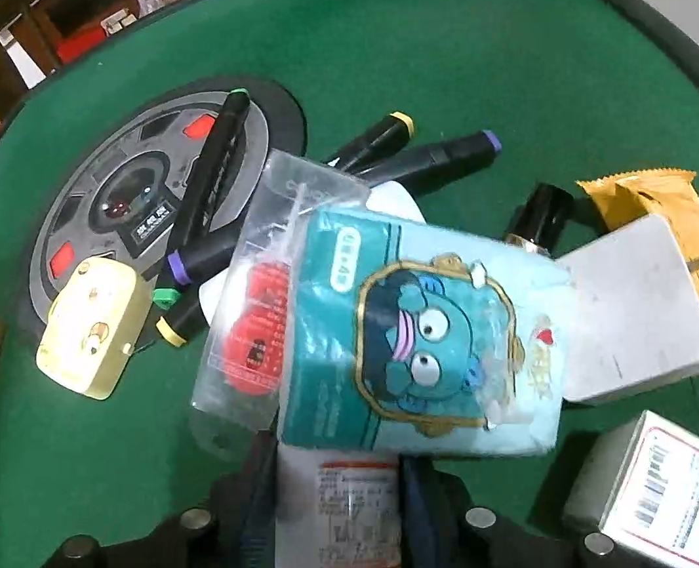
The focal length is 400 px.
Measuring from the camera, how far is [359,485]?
0.092m

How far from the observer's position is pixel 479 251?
0.097 meters

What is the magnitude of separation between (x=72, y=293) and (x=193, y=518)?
14.0cm

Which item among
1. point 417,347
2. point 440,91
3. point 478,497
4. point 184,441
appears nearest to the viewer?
point 417,347

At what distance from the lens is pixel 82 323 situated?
15.1 cm

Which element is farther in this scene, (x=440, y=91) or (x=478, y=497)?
(x=440, y=91)

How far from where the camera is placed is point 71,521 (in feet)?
0.428

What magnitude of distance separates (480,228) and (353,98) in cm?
11.5

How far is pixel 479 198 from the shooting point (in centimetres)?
16.5

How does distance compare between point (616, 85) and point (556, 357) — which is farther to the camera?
point (616, 85)

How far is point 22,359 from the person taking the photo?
0.185 meters

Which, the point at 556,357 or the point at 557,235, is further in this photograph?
the point at 557,235

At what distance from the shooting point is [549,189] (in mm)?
151

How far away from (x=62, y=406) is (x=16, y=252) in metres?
0.170

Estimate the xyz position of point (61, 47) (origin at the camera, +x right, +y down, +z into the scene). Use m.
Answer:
(-1.511, -1.370, 1.521)

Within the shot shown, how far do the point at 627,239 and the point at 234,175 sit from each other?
176 millimetres

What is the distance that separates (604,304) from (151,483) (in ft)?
0.568

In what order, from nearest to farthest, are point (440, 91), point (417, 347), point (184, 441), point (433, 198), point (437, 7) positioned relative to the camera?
point (417, 347), point (184, 441), point (433, 198), point (440, 91), point (437, 7)

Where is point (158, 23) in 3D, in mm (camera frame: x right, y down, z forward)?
(-244, -358, 418)

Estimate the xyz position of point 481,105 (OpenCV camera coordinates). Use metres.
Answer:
(0.070, -0.097, 0.194)

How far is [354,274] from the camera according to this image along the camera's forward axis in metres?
0.090

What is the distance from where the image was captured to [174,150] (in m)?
0.232

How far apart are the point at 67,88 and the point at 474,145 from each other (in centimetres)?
53.7
